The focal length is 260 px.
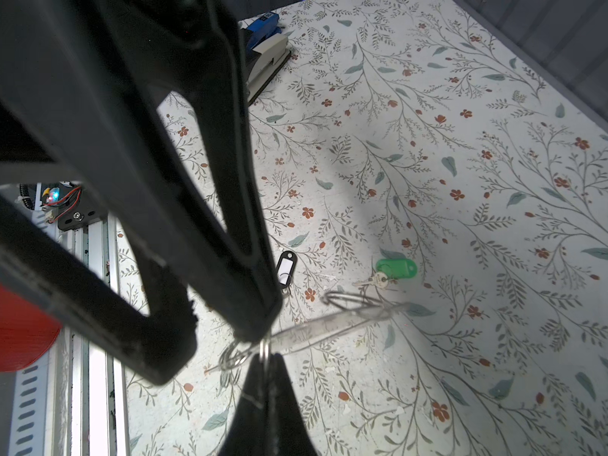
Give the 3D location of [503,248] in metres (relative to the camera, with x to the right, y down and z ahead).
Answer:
(0.238, 0.023, 0.350)

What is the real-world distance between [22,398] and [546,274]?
2.040 ft

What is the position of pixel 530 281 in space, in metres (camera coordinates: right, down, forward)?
(0.255, 0.057, 0.336)

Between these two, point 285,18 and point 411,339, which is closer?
point 411,339

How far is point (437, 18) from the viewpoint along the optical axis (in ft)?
1.723

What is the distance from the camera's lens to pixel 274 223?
35.3 centimetres

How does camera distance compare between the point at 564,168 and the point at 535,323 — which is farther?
the point at 564,168

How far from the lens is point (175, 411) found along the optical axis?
0.265 metres

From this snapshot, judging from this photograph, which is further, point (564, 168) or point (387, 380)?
point (564, 168)

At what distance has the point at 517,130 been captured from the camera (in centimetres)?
42.2

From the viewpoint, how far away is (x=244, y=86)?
0.229 ft

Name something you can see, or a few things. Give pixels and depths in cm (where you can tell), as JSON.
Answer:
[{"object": "floral table", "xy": [470, 118], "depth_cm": 42.9}, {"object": "keyring", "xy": [331, 325]}]

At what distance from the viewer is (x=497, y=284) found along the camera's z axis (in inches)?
13.14

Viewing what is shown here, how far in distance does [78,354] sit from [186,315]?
34.2 centimetres

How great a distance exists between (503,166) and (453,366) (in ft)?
0.874

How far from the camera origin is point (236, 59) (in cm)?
6.7

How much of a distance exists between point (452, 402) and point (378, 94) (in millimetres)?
412

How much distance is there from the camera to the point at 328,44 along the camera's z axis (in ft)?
1.638
